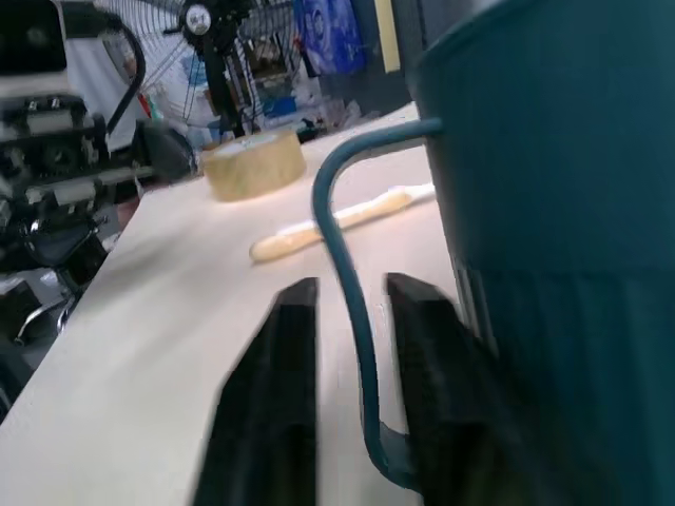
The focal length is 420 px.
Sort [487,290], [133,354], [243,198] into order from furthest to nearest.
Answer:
1. [243,198]
2. [133,354]
3. [487,290]

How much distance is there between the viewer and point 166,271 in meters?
0.32

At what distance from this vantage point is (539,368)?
68 mm

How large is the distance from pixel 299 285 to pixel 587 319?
0.05 m

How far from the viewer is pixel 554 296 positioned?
6.2cm

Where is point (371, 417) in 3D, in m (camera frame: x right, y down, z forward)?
(0.008, 0.032, 0.081)

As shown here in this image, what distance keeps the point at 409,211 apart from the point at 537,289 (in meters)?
0.23

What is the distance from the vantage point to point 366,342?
78mm

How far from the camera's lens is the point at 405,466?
84 mm

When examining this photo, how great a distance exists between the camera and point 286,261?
0.28 m

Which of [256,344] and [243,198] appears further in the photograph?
[243,198]

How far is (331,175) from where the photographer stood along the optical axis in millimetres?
74

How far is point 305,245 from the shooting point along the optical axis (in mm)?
285

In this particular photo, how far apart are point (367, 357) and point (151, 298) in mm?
243

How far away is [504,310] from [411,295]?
0.02 meters

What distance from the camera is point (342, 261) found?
0.08 metres

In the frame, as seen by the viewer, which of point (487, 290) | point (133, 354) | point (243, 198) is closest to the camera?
point (487, 290)

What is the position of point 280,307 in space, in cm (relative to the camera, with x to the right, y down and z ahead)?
(-1.0, 1.0, 7.9)

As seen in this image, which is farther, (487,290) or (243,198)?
(243,198)

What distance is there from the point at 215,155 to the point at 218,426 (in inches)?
17.33

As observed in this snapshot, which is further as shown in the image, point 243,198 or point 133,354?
point 243,198

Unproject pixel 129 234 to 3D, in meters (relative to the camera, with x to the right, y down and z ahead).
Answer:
(-0.227, -0.020, 0.463)

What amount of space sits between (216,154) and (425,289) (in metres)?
0.43
